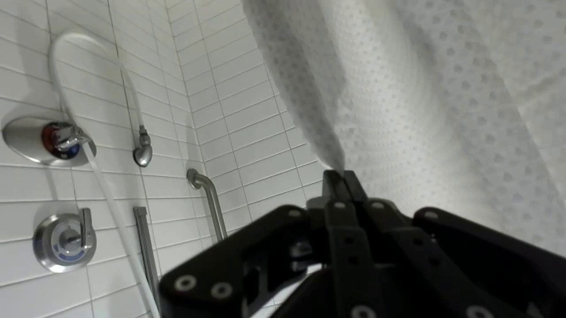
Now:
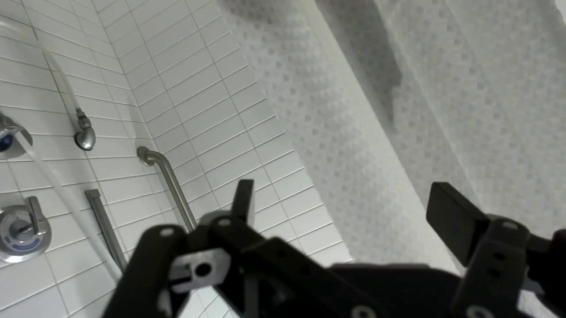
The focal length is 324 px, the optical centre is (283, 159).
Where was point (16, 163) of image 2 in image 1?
[78, 172]
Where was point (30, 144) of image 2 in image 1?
[93, 154]
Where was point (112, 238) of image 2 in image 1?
[150, 259]
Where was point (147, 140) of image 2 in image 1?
[198, 163]
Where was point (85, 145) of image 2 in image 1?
[141, 161]
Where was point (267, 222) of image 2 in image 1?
hidden
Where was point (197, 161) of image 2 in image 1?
[242, 191]
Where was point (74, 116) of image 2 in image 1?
[137, 132]
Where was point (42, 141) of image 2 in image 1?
[104, 153]
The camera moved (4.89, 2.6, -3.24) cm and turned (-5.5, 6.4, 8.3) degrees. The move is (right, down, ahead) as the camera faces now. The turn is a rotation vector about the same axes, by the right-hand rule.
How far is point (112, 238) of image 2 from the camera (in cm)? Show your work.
Same point in image 1: (150, 259)
Lens distortion: small
Without the rotation = (150, 259) rotated by (5.5, -6.4, -8.3) degrees = (124, 251)
Disparity in y = 251 - 238 = 13 px
Pixels from centre = 251 - 159 = 92 px
Depth = (focal length * move down - pixels from centre * move ahead) / disparity = (324 * 2.6 - 92 * (-3.24)) / 13 = (842.4 - (-298.08)) / 13 = 1140.48 / 13 = 87.7 cm
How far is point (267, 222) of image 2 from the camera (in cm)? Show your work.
Same point in image 1: hidden, so can't triangulate
Depth ≈ 119.3 cm
